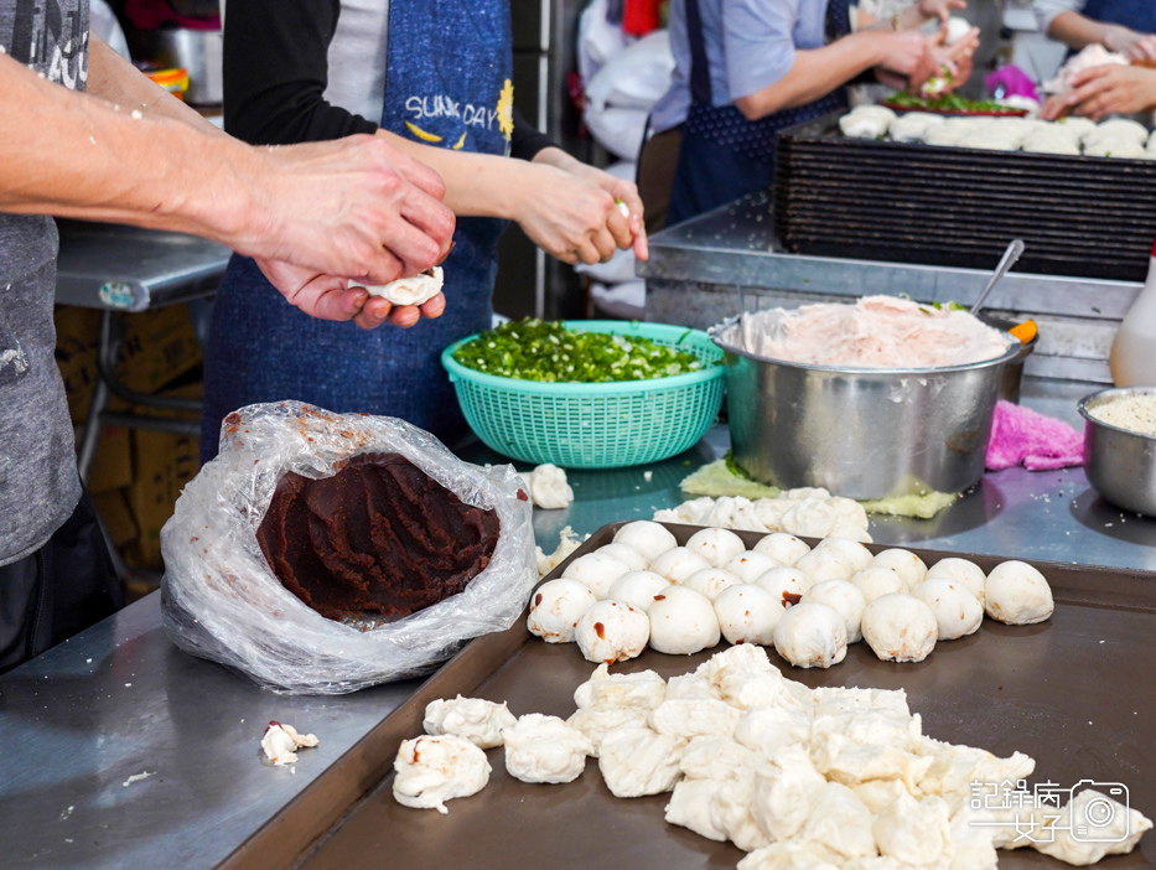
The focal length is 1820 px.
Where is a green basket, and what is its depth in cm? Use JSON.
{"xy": [595, 407], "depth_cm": 172.4}
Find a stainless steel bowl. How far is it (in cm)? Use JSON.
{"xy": [859, 421], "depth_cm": 165.4}
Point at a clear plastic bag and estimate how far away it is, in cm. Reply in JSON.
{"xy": [269, 614], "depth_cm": 136.2}
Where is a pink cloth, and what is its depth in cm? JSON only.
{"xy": [1031, 440], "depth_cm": 181.4}
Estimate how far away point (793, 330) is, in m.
1.785
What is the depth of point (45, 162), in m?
1.205
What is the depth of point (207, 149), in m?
1.268
